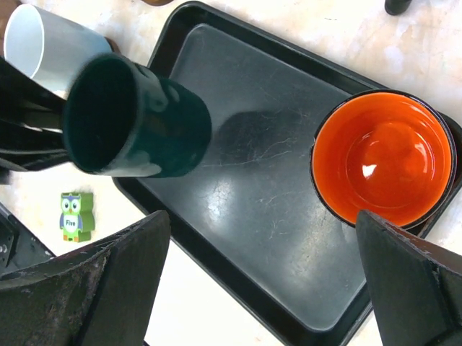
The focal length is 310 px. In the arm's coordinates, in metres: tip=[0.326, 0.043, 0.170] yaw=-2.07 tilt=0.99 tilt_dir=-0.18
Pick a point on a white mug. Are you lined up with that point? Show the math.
White mug: at (50, 46)
Spot straight below the gripper: (337, 205)
Offset right in the picture ≈ -0.296 m
Offset up in the picture ≈ 0.173 m
Picture right, in the arm's axes = (cos(yaw), sin(yaw)) = (cos(-2.07), sin(-2.07)) = (-0.479, -0.878)
Picture up, in the arm's axes = (-sin(yaw), cos(yaw)) = (0.878, -0.479)
Move = offset right * picture right + offset up * picture up = -0.296 * (-0.479, -0.878) + 0.173 * (0.878, -0.479) = (0.294, 0.177) m
Target = tip + move = (0.326, 0.043) + (0.294, 0.177) = (0.620, 0.220) m
Distance to move = sqrt(0.294^2 + 0.177^2) = 0.343 m
Lined up (within 0.02 m)? 0.343 >= 0.02, so no
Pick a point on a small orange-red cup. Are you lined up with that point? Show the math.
Small orange-red cup: at (384, 145)
Spot straight below the gripper: (337, 205)
Offset right in the picture ≈ 0.043 m
Offset up in the picture ≈ 0.052 m
Picture right, in the arm's axes = (cos(yaw), sin(yaw)) = (cos(-2.07), sin(-2.07)) = (-0.479, -0.878)
Picture up, in the arm's axes = (-sin(yaw), cos(yaw)) = (0.878, -0.479)
Move = offset right * picture right + offset up * picture up = 0.043 * (-0.479, -0.878) + 0.052 * (0.878, -0.479) = (0.025, -0.063) m
Target = tip + move = (0.326, 0.043) + (0.025, -0.063) = (0.351, -0.020) m
Distance to move = sqrt(0.025^2 + (-0.063)^2) = 0.068 m
Lined up (within 0.02 m)? 0.068 >= 0.02, so no
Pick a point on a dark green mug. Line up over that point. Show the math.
Dark green mug: at (137, 120)
Spot straight below the gripper: (337, 205)
Offset right in the picture ≈ -0.104 m
Offset up in the picture ≈ 0.061 m
Picture right, in the arm's axes = (cos(yaw), sin(yaw)) = (cos(-2.07), sin(-2.07)) = (-0.479, -0.878)
Picture up, in the arm's axes = (-sin(yaw), cos(yaw)) = (0.878, -0.479)
Move = offset right * picture right + offset up * picture up = -0.104 * (-0.479, -0.878) + 0.061 * (0.878, -0.479) = (0.103, 0.062) m
Target = tip + move = (0.326, 0.043) + (0.103, 0.062) = (0.429, 0.105) m
Distance to move = sqrt(0.103^2 + 0.062^2) = 0.120 m
Lined up already (within 0.02 m)? 0.120 >= 0.02, so no
